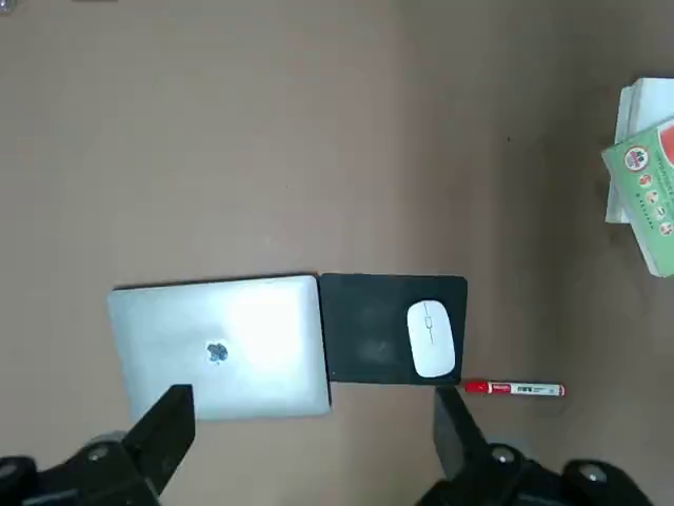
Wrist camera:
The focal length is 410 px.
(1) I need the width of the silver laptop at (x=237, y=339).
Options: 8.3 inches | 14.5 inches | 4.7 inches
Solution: 8.3 inches
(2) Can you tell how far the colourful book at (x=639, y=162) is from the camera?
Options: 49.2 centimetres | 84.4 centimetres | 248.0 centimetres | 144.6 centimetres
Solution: 49.2 centimetres
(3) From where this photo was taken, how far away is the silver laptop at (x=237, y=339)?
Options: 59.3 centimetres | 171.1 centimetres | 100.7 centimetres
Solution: 59.3 centimetres
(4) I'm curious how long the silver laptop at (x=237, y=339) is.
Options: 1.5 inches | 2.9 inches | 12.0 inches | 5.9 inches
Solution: 12.0 inches
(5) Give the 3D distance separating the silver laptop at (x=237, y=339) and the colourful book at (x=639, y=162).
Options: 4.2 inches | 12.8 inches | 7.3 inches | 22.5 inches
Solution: 22.5 inches
